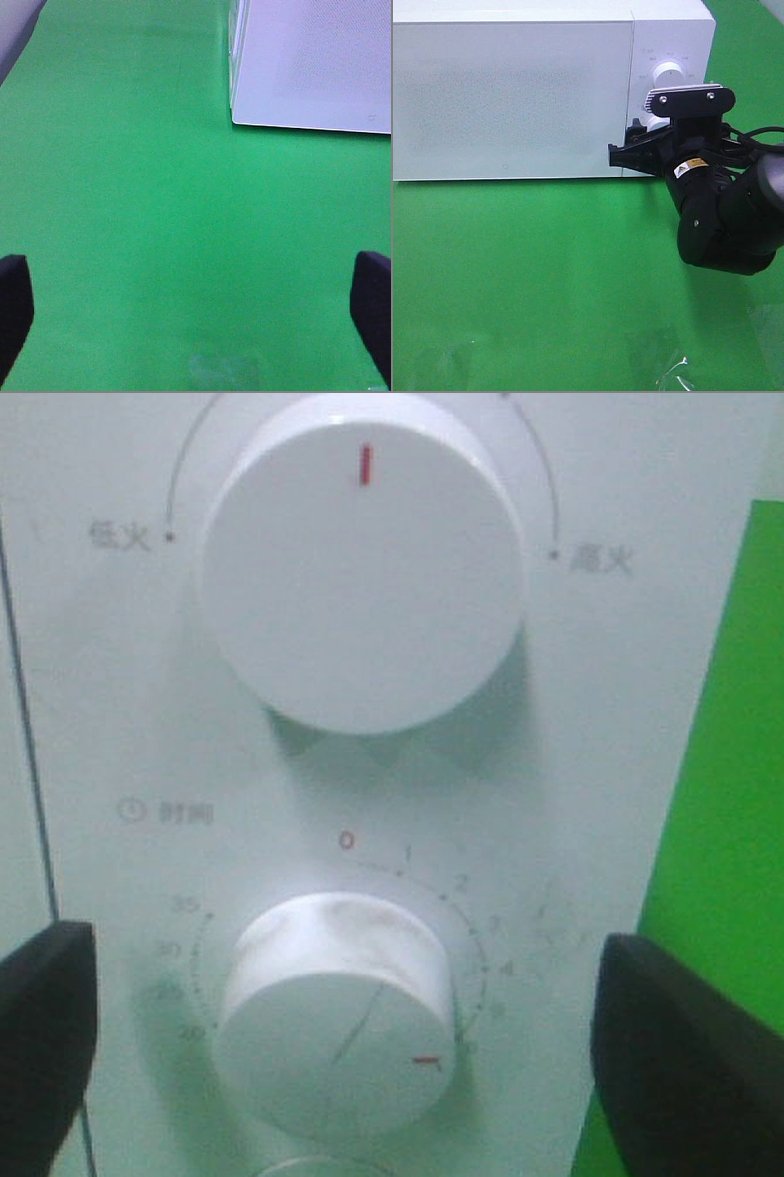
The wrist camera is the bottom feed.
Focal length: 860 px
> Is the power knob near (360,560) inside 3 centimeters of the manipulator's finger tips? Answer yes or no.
No.
